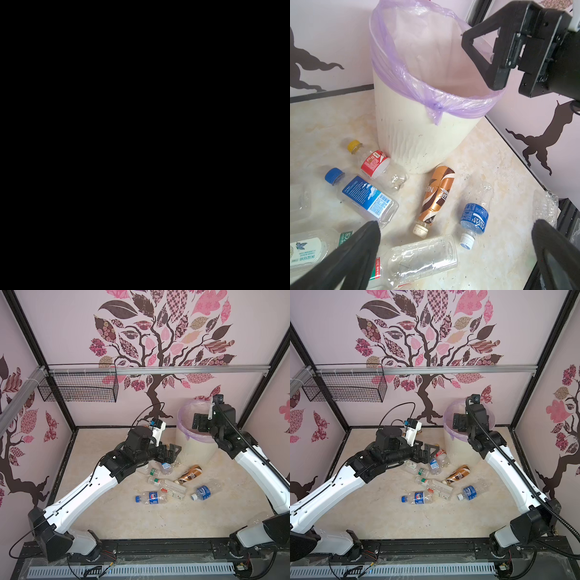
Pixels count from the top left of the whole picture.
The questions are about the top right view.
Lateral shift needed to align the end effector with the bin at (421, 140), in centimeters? 6.1 centimeters to the left
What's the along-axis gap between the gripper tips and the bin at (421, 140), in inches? 8.6 inches
